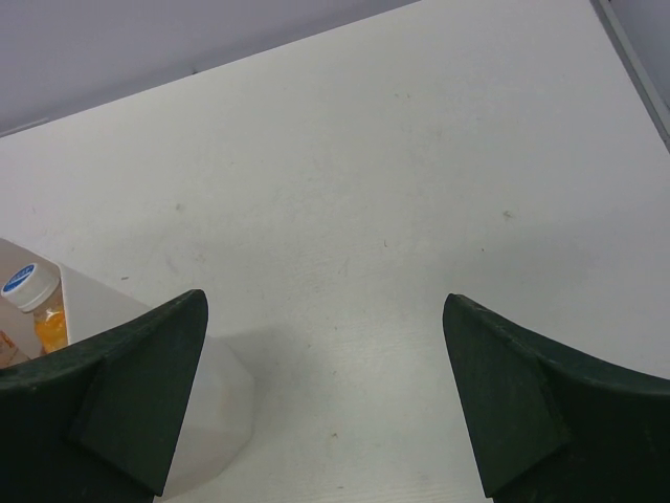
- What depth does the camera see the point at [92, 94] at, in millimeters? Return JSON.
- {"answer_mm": 754}
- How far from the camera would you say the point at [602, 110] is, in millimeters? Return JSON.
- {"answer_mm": 485}
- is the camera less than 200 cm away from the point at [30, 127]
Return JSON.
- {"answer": true}
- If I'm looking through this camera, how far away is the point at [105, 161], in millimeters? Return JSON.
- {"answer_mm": 686}
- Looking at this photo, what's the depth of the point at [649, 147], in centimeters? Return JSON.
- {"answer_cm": 45.5}
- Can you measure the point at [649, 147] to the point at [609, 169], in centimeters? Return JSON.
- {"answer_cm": 4.9}
